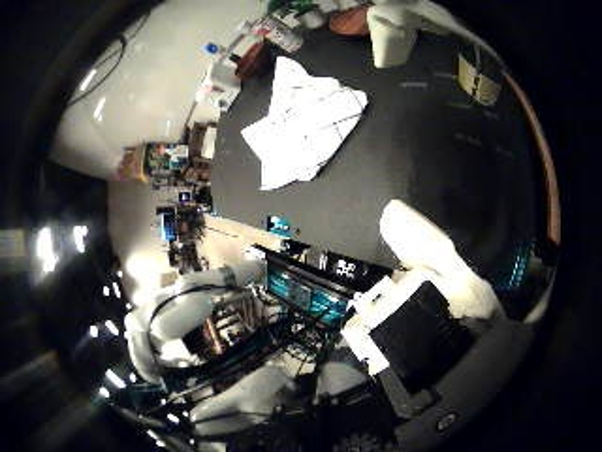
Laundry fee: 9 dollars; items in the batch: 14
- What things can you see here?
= I can see a white cloth, a dark table, white robot arm parts, cables, bright lights and assorted items along the table's edge.
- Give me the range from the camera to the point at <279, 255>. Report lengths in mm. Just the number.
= 517
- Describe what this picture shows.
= A fisheye view from a robot's wrist shows a crumpled white cloth lying on a dark table, with white robot arm parts, cables and a cluttered room around it.
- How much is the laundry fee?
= 9 dollars
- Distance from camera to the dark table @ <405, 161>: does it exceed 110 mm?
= Yep
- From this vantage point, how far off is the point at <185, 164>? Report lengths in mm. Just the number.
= 1168
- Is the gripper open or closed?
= It's hard to tell from this view whether the gripper is open or closed.
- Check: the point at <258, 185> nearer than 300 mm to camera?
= Nope
